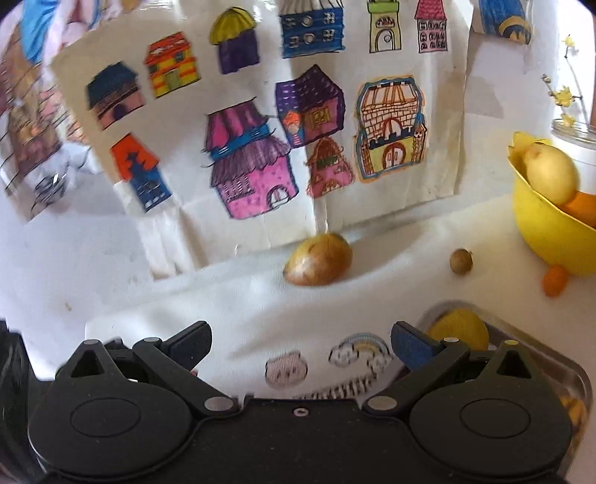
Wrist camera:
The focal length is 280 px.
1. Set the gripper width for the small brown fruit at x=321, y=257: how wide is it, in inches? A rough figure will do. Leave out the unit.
3
